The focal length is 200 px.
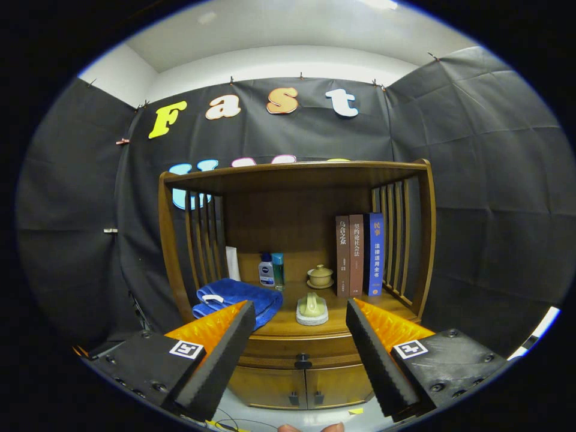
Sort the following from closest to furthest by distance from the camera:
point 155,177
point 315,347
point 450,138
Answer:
point 315,347, point 450,138, point 155,177

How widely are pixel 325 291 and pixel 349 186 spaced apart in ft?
1.279

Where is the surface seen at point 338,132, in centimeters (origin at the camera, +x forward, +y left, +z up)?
(105.9, -29.5, 58.3)

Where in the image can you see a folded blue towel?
(240, 297)

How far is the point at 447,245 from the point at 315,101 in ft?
4.065

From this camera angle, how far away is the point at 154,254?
988 millimetres

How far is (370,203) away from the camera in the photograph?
655 mm

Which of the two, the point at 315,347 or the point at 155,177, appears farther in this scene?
the point at 155,177

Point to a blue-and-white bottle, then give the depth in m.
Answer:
(266, 270), 0.626 m

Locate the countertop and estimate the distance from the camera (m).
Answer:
(285, 324), 0.383 m

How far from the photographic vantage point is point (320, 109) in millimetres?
1073

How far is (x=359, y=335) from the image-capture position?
0.308ft

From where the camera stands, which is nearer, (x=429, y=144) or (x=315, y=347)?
(x=315, y=347)

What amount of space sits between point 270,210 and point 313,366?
1.821 ft

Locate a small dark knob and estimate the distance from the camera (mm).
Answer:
(303,362), 292 mm

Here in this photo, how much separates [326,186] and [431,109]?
0.931 m

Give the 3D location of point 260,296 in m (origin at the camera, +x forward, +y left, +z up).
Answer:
(0.439, 0.071, -0.222)

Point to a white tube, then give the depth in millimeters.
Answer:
(232,263), 601 millimeters

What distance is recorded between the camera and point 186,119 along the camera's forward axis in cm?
103.4

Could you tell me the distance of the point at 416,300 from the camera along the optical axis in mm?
328

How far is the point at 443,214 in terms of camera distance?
0.725 meters

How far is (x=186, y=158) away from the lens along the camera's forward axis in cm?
101.6
